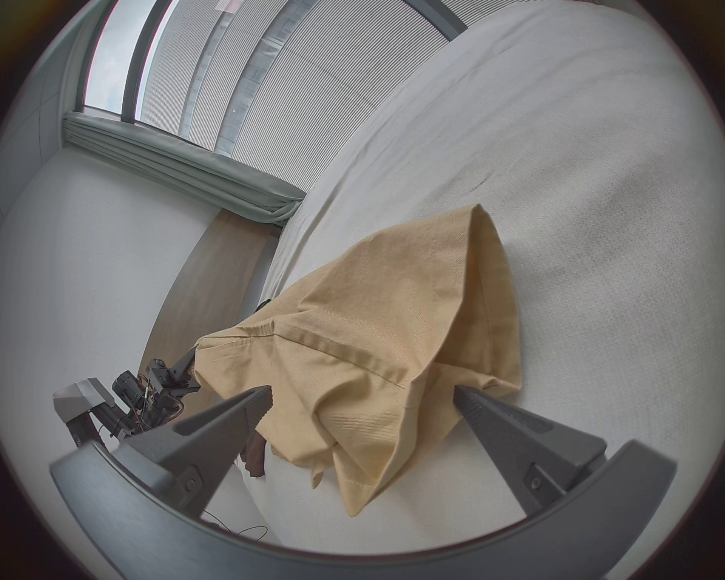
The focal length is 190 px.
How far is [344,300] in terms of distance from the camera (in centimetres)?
14.4

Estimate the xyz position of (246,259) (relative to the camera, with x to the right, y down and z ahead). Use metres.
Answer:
(-0.721, -0.193, 1.102)

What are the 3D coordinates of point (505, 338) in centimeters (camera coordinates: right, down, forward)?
(8.1, 2.7, 9.4)

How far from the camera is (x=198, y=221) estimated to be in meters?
1.015

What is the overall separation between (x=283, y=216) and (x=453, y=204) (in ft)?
4.190

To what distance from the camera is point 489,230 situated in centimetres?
9.8

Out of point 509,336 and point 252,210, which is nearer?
point 509,336

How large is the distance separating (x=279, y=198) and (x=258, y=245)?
33.9 cm

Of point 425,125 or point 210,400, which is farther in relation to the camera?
point 210,400

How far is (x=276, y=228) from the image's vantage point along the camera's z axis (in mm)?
1353

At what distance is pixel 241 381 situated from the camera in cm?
21.6

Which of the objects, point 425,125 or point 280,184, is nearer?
point 425,125

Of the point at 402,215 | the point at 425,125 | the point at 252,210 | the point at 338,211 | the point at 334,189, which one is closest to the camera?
the point at 402,215

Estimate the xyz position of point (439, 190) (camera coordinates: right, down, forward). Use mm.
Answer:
(81, -106, 184)

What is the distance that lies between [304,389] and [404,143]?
1.300ft

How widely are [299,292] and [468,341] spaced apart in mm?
167

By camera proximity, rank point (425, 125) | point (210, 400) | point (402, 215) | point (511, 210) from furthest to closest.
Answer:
1. point (210, 400)
2. point (425, 125)
3. point (402, 215)
4. point (511, 210)

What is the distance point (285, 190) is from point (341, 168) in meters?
0.699

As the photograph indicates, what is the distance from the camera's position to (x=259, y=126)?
86.4 cm

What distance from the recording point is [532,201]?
0.101 meters

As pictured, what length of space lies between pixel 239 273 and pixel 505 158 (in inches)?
49.12

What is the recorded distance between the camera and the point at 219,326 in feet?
2.793

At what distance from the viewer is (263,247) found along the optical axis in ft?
3.948
